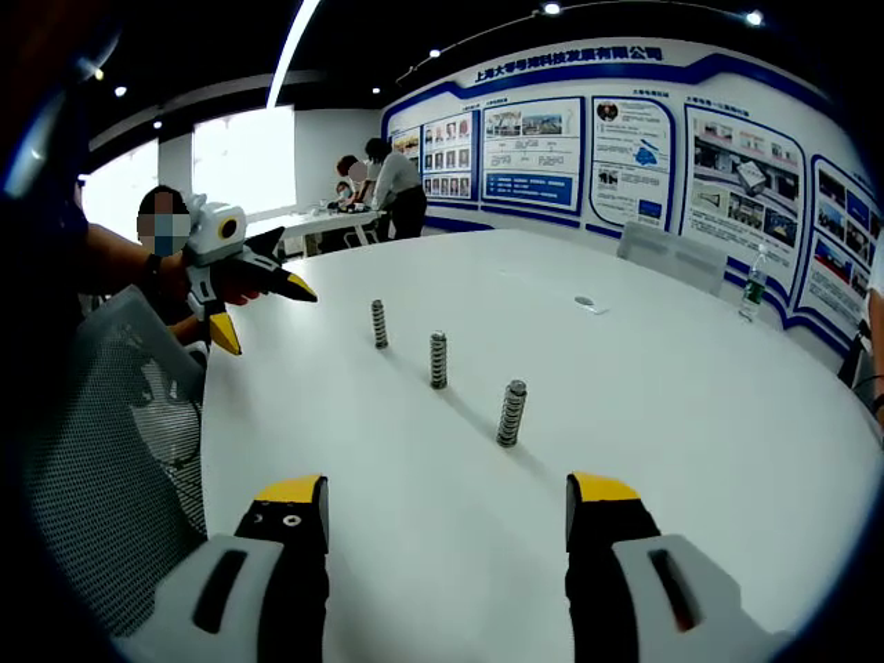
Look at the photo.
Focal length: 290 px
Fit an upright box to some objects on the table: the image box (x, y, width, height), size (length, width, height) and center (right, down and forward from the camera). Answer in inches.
metal spring: [497, 380, 29, 68], [0.5, 0.4, 2.3], [2.0, 2.5, 8.0] in

